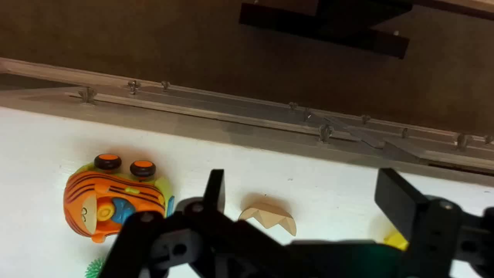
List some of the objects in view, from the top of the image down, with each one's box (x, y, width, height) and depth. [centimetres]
orange toy car: [63, 154, 111, 89]; 30.9 cm
yellow object: [97, 202, 18, 19]; 31.7 cm
tan zigzag-edged object: [239, 203, 57, 33]; 35.4 cm

